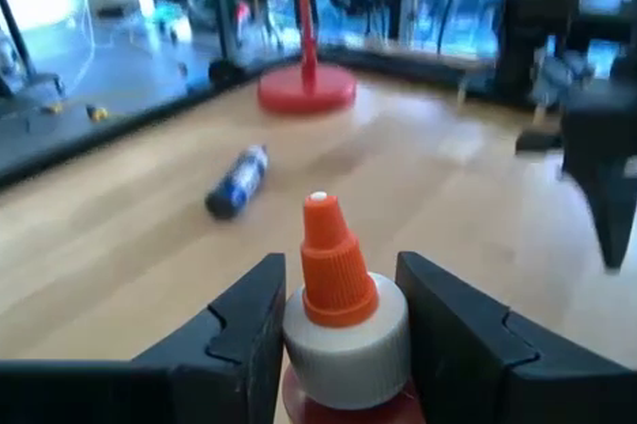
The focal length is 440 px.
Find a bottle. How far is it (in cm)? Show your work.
Location: (226, 199)
Edge pixels: (227, 172), (254, 194)
Apparent span = √((254 − 227)² + (194 − 172)²) = 35 px
Real span ≈ 3.3 cm
Distance = focal length × real span ÷ apparent span = 440 × 3.3 ÷ 35 = 41.5 cm
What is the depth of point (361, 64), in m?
0.758
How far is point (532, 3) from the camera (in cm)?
52.5
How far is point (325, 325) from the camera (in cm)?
8.9
